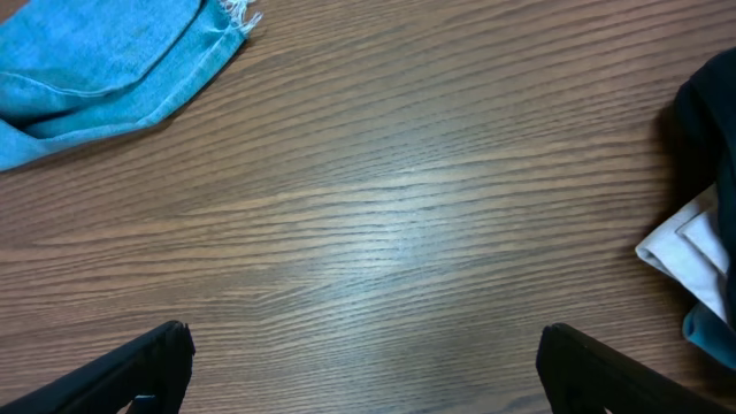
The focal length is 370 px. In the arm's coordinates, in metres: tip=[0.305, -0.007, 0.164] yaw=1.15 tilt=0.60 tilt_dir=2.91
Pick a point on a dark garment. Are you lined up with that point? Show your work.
Dark garment: at (708, 115)
Going straight down, the gripper lands at: (397, 294)
Offset right in the picture ≈ 0.168 m
Offset up in the picture ≈ 0.099 m
Picture right, in the arm's axes = (cos(yaw), sin(yaw)) = (cos(1.15), sin(1.15)) = (0.408, 0.913)
Picture up, in the arm's axes = (-sin(yaw), cos(yaw)) = (-0.913, 0.408)
Move = offset right * picture right + offset up * picture up = 0.168 * (0.408, 0.913) + 0.099 * (-0.913, 0.408) = (-0.022, 0.194) m
Goal = tip + move = (0.305, -0.007) + (-0.022, 0.194) = (0.283, 0.187) m
Length of the move = sqrt((-0.022)^2 + 0.194^2) = 0.195 m
Lined up (within 0.02 m)? 0.195 >= 0.02, so no
